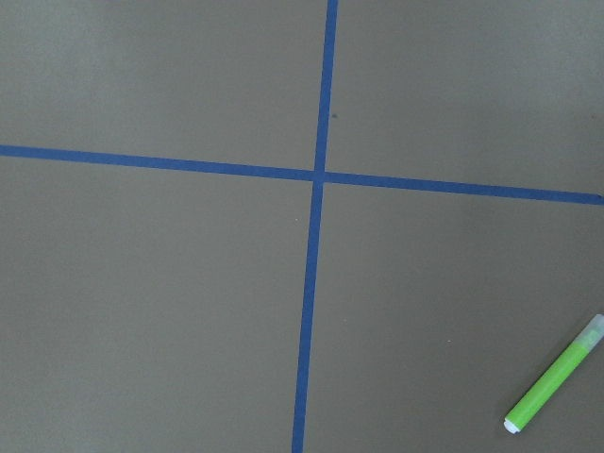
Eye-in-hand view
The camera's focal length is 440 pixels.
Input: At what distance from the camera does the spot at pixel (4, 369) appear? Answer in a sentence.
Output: Its depth is about 38.9 cm.
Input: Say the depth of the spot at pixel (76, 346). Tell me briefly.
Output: Depth: 39.2 cm.
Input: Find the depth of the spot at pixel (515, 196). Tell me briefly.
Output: About 41.2 cm from the camera.
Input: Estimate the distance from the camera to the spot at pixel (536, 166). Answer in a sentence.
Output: I'd say 41.5 cm.
